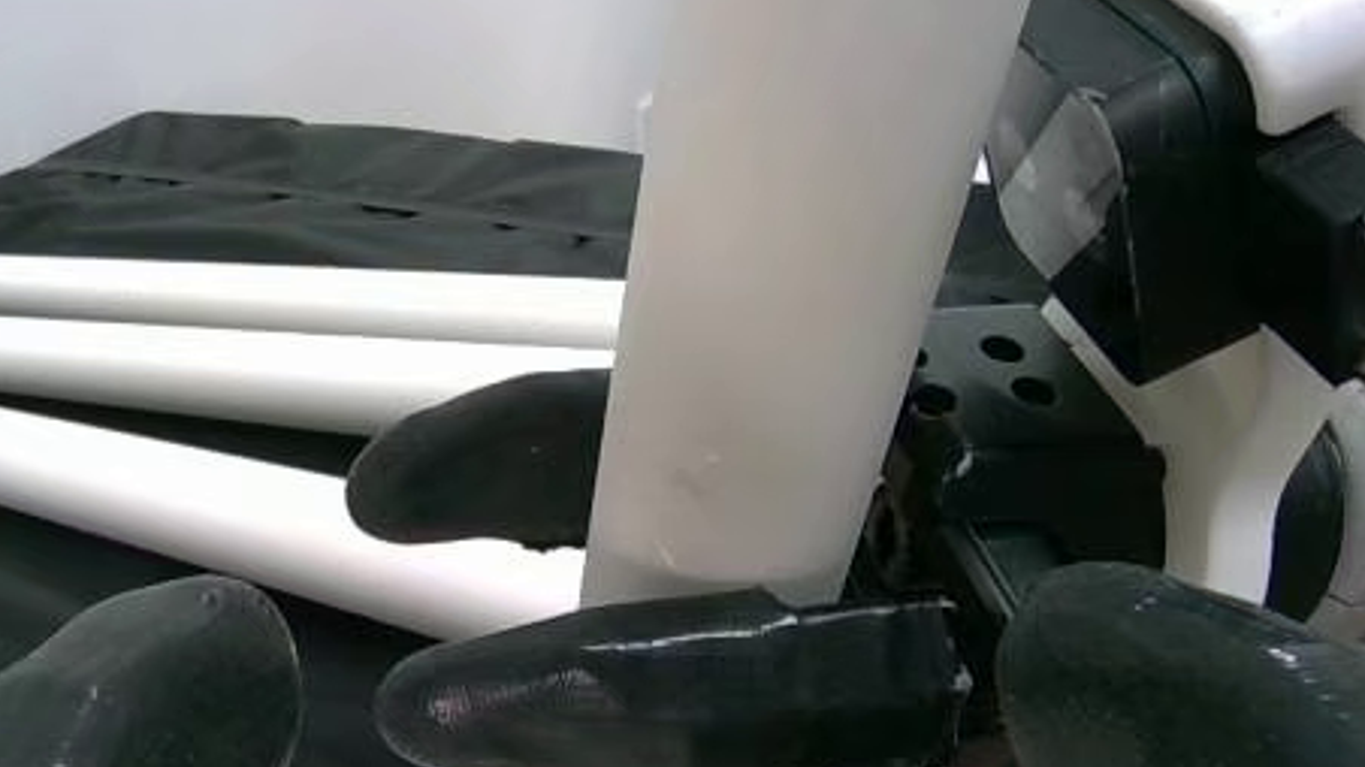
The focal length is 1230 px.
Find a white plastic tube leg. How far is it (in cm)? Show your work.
Location: (273, 526)
Endpoints: (127, 541), (156, 442)
Size in pixels = sqrt((156 - 127)**2 + (541 - 442)**2) = 103 px
Real size ~ 3.4 cm
Distance from the camera = focal length * real size / size in pixels = 1230 * 3.4 / 103 = 40.6 cm
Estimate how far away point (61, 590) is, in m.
0.396
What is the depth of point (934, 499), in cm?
16.1
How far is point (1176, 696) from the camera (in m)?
0.079
